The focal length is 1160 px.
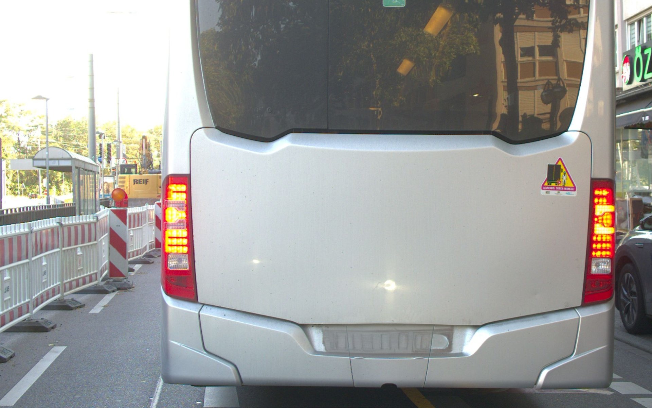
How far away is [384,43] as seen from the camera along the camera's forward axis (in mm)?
6211

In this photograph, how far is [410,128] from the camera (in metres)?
6.32

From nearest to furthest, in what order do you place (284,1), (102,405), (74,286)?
(284,1) < (102,405) < (74,286)

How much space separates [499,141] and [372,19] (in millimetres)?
937

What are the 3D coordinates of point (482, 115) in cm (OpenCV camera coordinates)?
(85, -44, 620)

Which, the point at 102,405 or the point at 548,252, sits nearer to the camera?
the point at 548,252

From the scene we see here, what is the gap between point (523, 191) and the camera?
6.18 metres

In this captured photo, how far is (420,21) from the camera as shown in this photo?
6.18m

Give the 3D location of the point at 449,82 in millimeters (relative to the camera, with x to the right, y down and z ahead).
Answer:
(667, -620, 6186)

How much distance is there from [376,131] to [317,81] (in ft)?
1.35

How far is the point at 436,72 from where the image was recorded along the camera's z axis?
616 cm

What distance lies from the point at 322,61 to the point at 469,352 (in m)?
1.74

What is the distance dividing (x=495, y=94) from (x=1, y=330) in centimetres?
589

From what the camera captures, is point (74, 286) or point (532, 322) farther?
point (74, 286)

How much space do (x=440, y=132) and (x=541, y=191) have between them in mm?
628

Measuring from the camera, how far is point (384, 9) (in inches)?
244

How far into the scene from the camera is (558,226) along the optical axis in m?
6.20

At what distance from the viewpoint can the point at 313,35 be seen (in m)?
6.20

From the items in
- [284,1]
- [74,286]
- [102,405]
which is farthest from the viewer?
[74,286]

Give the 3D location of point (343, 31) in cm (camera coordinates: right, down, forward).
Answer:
(11, -90, 624)

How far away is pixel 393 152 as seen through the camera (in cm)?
617

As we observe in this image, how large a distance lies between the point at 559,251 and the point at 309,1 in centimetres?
187
